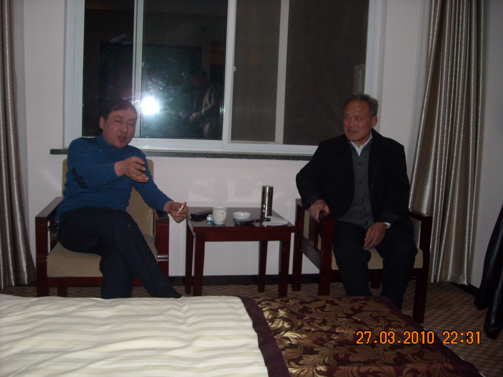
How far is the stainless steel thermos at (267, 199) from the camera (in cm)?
287.4
